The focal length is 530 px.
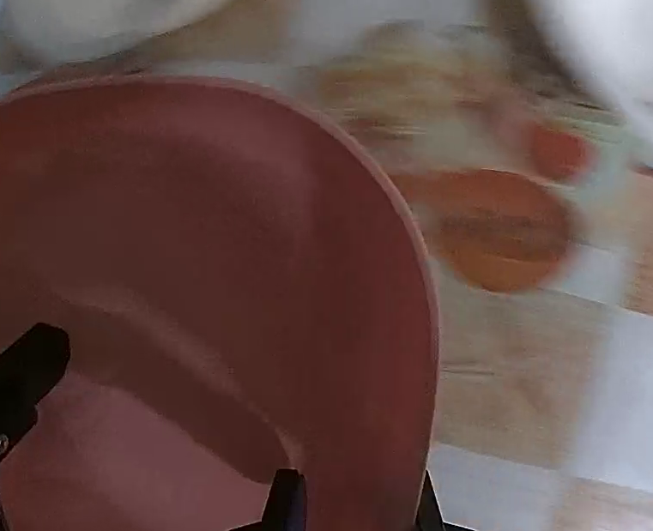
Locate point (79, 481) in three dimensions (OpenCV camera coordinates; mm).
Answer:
(-83, 68, 150)

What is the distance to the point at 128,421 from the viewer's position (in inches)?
5.89

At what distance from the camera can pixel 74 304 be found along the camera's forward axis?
0.143 metres

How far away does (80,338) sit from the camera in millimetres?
144

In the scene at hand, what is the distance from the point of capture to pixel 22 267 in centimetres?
14.1

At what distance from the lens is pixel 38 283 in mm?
142

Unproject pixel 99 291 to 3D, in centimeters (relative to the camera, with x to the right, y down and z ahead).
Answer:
(-6.4, 0.6, 14.1)

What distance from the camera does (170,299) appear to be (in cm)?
14.0

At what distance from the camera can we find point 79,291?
0.142 m

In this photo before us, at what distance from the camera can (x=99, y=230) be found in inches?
5.33

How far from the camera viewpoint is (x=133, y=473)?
151 millimetres
